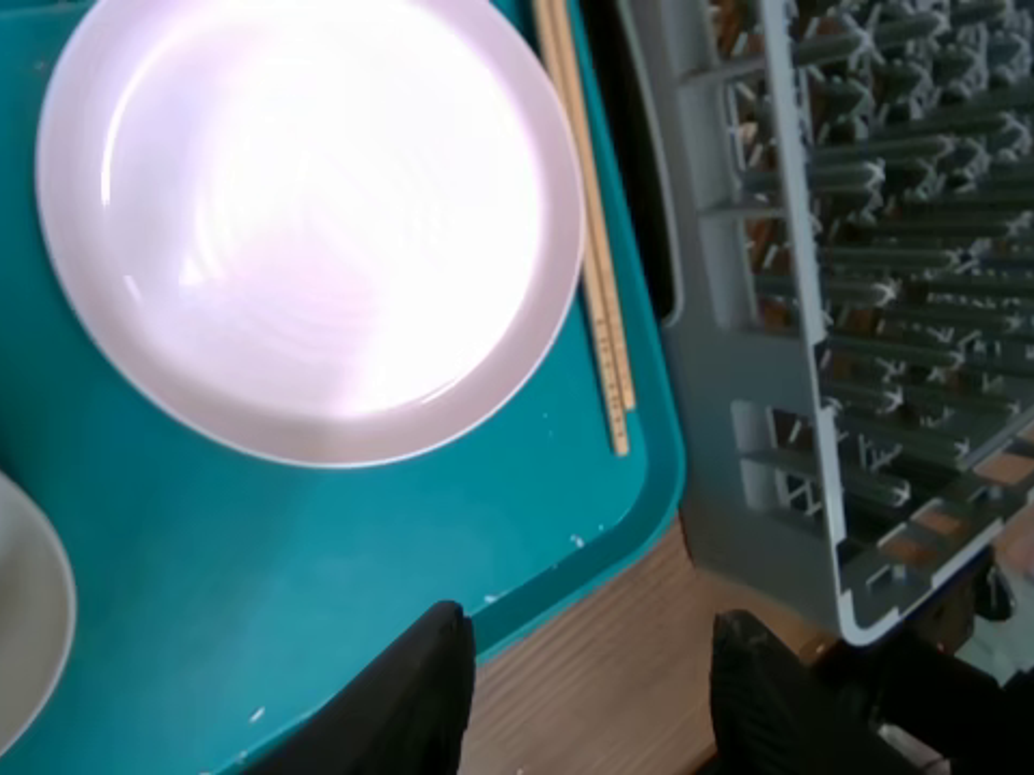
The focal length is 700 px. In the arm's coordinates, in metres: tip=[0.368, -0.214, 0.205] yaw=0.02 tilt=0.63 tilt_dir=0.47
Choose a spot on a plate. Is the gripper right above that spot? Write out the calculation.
Plate: pixel (313, 184)
Where the gripper would land: (291, 389)
Error right in the picture: about 0.013 m
Error up in the picture: about 0.075 m
Picture right, in the arm's axes = (cos(yaw), sin(yaw)) = (cos(0.02), sin(0.02)) = (1.000, 0.020)
Picture up, in the arm's axes = (-sin(yaw), cos(yaw)) = (-0.020, 1.000)
Move = error right * picture right + error up * picture up = 0.013 * (1.000, 0.020) + 0.075 * (-0.020, 1.000) = (0.011, 0.075) m
Target = tip + move = (0.368, -0.214) + (0.011, 0.075) = (0.379, -0.139) m
Distance to move = sqrt(0.011^2 + 0.075^2) = 0.076 m
Lined up (within 0.02 m)? 0.076 >= 0.02, so no
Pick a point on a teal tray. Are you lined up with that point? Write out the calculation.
Teal tray: pixel (259, 567)
Where the gripper would land: (291, 389)
Error right in the picture: about -0.015 m
Error up in the picture: about -0.071 m
Picture right, in the arm's axes = (cos(yaw), sin(yaw)) = (cos(0.02), sin(0.02)) = (1.000, 0.020)
Picture up, in the arm's axes = (-sin(yaw), cos(yaw)) = (-0.020, 1.000)
Move = error right * picture right + error up * picture up = -0.015 * (1.000, 0.020) + (-0.071) * (-0.020, 1.000) = (-0.014, -0.071) m
Target = tip + move = (0.368, -0.214) + (-0.014, -0.071) = (0.354, -0.285) m
Distance to move = sqrt((-0.014)^2 + (-0.071)^2) = 0.072 m
Lined up (within 0.02 m)? 0.072 >= 0.02, so no
